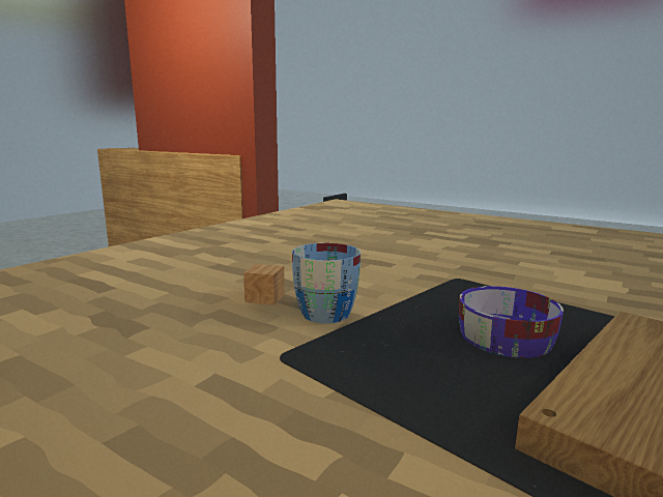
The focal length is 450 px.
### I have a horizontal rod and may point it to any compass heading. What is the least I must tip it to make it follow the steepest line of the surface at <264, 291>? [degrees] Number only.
90

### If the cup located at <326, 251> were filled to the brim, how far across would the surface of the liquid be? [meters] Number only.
0.062

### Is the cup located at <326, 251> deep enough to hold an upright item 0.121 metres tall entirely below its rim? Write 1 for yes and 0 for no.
0

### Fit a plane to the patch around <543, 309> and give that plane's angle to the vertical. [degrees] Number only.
4

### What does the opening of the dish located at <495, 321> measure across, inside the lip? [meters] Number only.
0.079

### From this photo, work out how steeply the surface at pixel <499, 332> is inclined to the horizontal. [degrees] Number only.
86

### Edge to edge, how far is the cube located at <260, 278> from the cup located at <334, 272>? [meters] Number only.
0.028

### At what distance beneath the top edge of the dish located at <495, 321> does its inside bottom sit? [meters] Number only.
0.026

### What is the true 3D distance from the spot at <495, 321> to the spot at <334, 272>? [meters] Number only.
0.138

